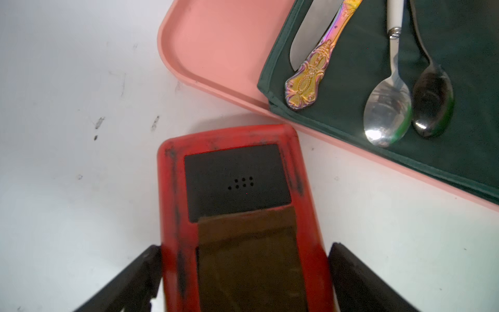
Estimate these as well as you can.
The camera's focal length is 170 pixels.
Operator: Say whether the pink tray seen at (216, 40) is left of the gripper.
Robot: Yes
Operator: In which direction and by how much should the end effector translate sideways to align with the red multimeter seen at (237, 189) (inches)?
Robot: 0.2 to the left
Operator: in my own camera frame should I move up or down so I'm pointing straight at the pink tray seen at (216, 40)
Robot: up
Operator: How far away from the viewer does the pink tray seen at (216, 40) sit (inches)?
Robot: 5.7
